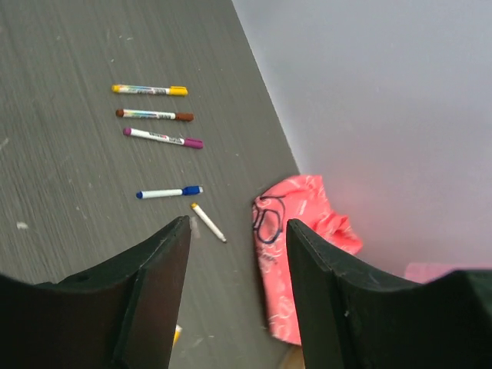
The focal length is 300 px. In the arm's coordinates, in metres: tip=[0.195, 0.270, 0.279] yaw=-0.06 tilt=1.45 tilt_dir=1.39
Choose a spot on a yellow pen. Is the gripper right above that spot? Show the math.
Yellow pen: at (120, 88)
Spot straight below the gripper: (61, 296)
Gap right in the image ≈ -0.007 m, ignoring height (the point only appears right of the landing spot because of the viewpoint)
Gap up in the image ≈ 0.288 m
Image right, in the arm's axes = (cos(yaw), sin(yaw)) = (cos(-0.06), sin(-0.06)) = (0.998, -0.060)
Image up, in the arm's axes = (-sin(yaw), cos(yaw)) = (0.060, 0.998)
Move = gap right × image right + gap up × image up = -0.007 × (0.998, -0.060) + 0.288 × (0.060, 0.998) = (0.010, 0.288) m
Goal = tip + move = (0.195, 0.270) + (0.010, 0.288) = (0.205, 0.558) m
Distance to move = √(0.010² + 0.288²) = 0.288 m
Lined up (within 0.02 m)? 0.288 ≥ 0.02, so no
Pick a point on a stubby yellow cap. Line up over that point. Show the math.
Stubby yellow cap: at (174, 90)
Spot straight below the gripper: (61, 296)
Gap right in the image ≈ 0.076 m
Gap up in the image ≈ 0.345 m
Image right, in the arm's axes = (cos(yaw), sin(yaw)) = (cos(-0.06), sin(-0.06)) = (0.998, -0.060)
Image up, in the arm's axes = (-sin(yaw), cos(yaw)) = (0.060, 0.998)
Move = gap right × image right + gap up × image up = 0.076 × (0.998, -0.060) + 0.345 × (0.060, 0.998) = (0.097, 0.340) m
Goal = tip + move = (0.195, 0.270) + (0.097, 0.340) = (0.292, 0.610) m
Distance to move = √(0.097² + 0.340²) = 0.354 m
Already lined up (within 0.02 m)? 0.354 ≥ 0.02, so no
